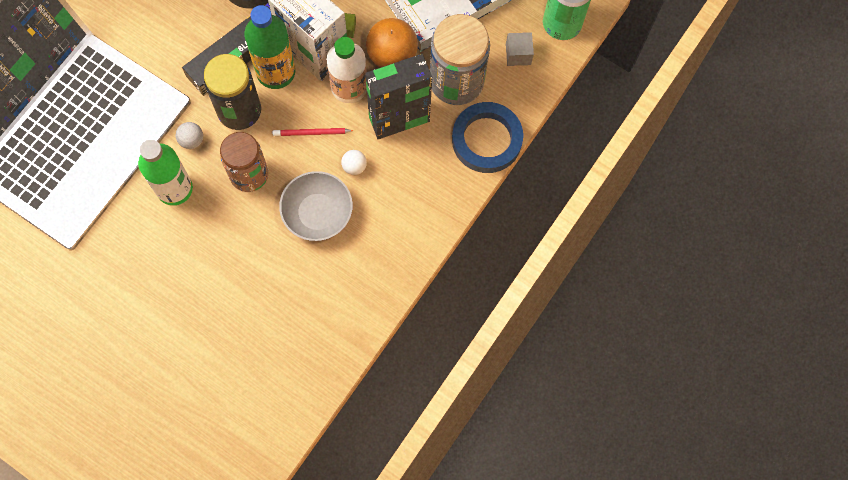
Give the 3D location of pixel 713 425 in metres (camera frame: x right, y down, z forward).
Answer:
(0.618, 0.396, 2.344)

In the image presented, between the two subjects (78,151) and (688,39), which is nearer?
(688,39)

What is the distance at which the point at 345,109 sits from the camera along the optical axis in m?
1.768

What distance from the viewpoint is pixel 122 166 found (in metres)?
1.721

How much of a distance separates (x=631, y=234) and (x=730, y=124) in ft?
1.186

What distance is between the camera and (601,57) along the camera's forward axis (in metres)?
2.581

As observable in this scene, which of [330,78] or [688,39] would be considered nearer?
[688,39]

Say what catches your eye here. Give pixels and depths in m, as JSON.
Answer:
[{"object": "bowl", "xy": [315, 206], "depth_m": 1.717}, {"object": "cube", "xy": [519, 49], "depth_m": 1.760}]

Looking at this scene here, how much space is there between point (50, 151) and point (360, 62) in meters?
0.510

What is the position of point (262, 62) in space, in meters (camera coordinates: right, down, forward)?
(-0.248, -0.272, 1.682)

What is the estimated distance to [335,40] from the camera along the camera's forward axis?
1702 mm

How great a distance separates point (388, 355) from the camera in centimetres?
237.4

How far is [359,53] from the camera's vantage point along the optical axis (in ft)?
5.476

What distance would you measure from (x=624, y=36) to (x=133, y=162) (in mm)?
1204

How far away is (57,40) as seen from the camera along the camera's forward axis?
1.729 metres

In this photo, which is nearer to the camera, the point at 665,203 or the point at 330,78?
the point at 330,78

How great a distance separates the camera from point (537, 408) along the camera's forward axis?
234.8cm

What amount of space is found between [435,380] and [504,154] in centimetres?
77.8
